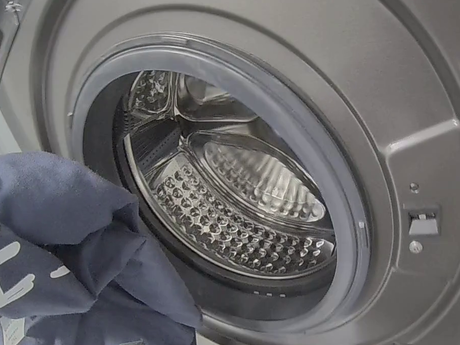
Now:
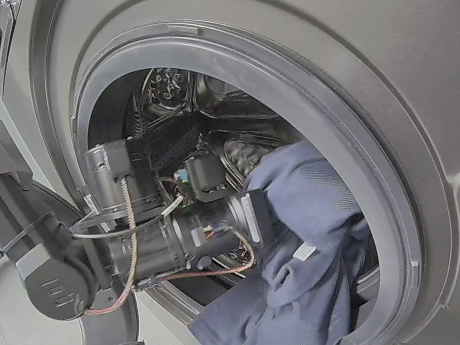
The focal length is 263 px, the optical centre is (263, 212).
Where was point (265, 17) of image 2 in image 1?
[236, 32]
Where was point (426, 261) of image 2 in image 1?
[373, 224]
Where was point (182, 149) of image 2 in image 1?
[165, 149]
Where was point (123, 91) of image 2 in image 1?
[115, 93]
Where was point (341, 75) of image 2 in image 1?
[293, 75]
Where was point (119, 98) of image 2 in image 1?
[111, 100]
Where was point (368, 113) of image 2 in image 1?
[314, 103]
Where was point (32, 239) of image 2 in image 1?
moved
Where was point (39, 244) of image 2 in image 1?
moved
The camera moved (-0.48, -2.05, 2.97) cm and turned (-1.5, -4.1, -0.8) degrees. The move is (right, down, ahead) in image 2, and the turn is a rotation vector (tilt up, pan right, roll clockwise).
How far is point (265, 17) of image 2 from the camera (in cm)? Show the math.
In image 1: (236, 32)
Lens distortion: too large to triangulate
Estimated depth ~ 9.1 cm
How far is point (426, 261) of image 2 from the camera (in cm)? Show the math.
In image 1: (373, 224)
Lens distortion: too large to triangulate
Estimated depth ~ 12.1 cm
